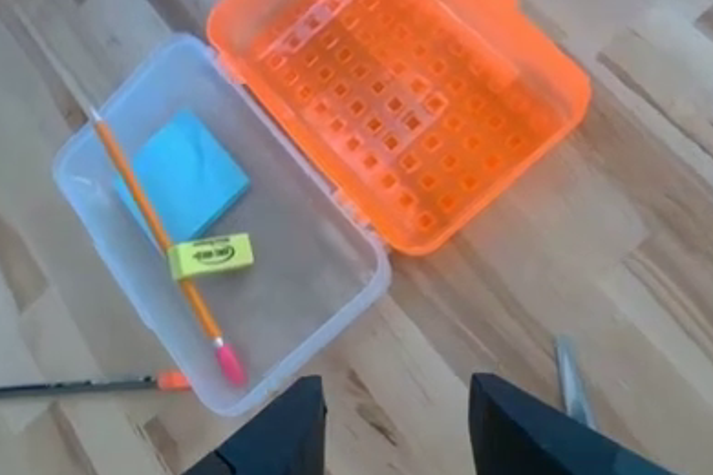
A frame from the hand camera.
If a vertical line through the gripper splits the frame and I delete the piece lacking the dark pencil near [81, 386], is it the right or left piece that gets deleted? Format: JSON
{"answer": "right"}
Rotating the picture 90 degrees counterclockwise, which would sit farther right, the orange pencil near [159, 242] or the dark pencil near [81, 386]? Format: JSON
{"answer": "the dark pencil"}
Moving sideways, through which edge could the dark pencil near [81, 386] leave the frame after the shorter trip: right or left? Format: JSON
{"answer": "left"}
